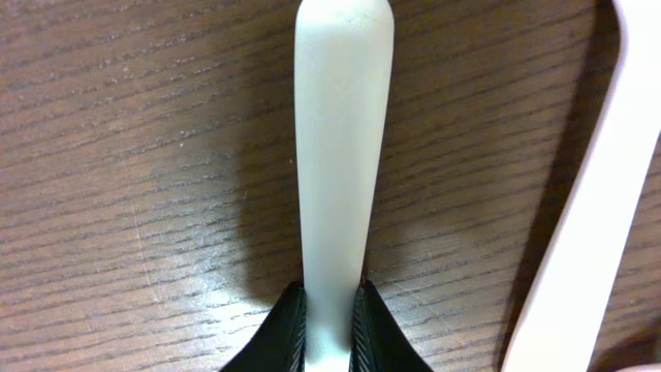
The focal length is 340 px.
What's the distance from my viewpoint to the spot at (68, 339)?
The camera is 10.5 cm from the spot at (68, 339).

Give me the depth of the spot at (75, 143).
Depth: 8.9 cm.

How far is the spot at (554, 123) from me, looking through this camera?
It's about 8.4 cm away.

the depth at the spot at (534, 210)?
Its depth is about 9.0 cm.

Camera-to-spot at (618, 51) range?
7.9 cm, roughly.

